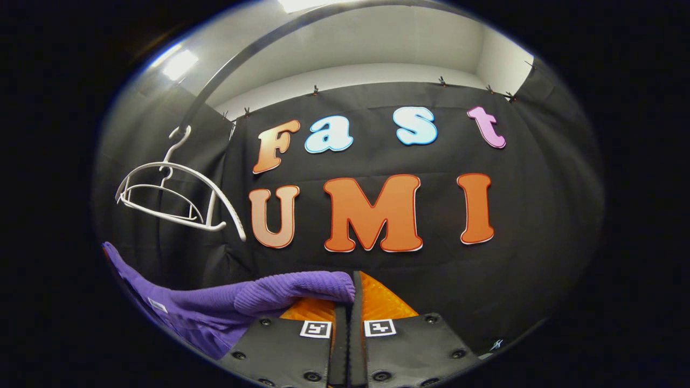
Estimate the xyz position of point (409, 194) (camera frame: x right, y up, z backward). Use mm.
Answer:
(224, 14, -591)

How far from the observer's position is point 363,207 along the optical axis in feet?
2.076

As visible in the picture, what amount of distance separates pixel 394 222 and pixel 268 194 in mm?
601

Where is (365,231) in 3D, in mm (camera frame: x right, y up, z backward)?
(67, -136, -614)

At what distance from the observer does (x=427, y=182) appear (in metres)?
0.583

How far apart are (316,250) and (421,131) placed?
70.4 centimetres

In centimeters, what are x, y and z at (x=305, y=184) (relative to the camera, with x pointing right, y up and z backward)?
(-17.6, 6.7, -73.1)

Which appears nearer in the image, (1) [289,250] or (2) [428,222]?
(2) [428,222]

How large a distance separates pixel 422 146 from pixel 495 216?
43.0 centimetres

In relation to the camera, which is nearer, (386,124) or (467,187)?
(467,187)

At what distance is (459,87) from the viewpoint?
60.6 centimetres

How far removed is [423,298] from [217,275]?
108.8 cm

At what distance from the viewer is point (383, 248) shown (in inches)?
23.04

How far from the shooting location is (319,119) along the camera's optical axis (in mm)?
792

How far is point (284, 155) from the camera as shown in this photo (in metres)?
0.804

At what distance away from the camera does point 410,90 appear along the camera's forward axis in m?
0.682

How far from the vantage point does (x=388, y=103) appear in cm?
69.9

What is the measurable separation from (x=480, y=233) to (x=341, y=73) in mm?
1531

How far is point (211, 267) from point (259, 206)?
1.781ft

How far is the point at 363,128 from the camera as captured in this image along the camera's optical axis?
70.6cm
